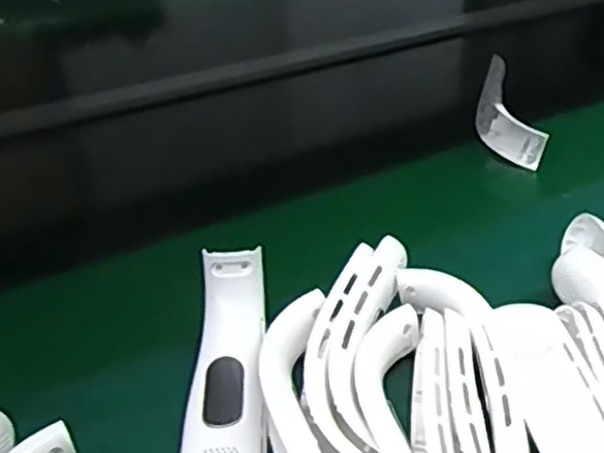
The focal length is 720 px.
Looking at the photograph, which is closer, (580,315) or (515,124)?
(580,315)

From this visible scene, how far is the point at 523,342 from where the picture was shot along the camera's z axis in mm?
464

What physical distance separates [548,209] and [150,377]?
396 millimetres

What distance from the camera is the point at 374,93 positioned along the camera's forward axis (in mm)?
1629

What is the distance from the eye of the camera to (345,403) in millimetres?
430

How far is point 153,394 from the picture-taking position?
49.9 cm

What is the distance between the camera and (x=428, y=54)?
5.462 feet

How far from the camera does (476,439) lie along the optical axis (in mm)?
393

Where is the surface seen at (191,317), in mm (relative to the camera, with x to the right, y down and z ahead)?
(-81, 67, 543)

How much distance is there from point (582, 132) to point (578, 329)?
41.4 cm

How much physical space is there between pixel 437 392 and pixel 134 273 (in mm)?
306

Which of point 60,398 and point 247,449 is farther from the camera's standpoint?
point 60,398

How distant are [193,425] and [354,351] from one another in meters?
0.11

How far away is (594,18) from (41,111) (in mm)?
1483

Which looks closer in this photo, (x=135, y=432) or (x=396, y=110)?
(x=135, y=432)

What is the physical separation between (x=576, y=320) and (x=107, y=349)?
343mm

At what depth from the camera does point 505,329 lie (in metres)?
0.47

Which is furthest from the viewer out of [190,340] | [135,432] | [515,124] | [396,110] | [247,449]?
[396,110]

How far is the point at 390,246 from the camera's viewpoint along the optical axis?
534 mm

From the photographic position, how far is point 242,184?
5.337ft

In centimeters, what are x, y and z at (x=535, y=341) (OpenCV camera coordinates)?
(15.6, 7.6, 46.7)

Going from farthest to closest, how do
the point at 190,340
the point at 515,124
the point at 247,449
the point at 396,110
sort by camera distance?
the point at 396,110
the point at 515,124
the point at 190,340
the point at 247,449

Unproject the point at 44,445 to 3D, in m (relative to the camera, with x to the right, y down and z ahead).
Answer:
(-0.144, 0.124, 0.423)
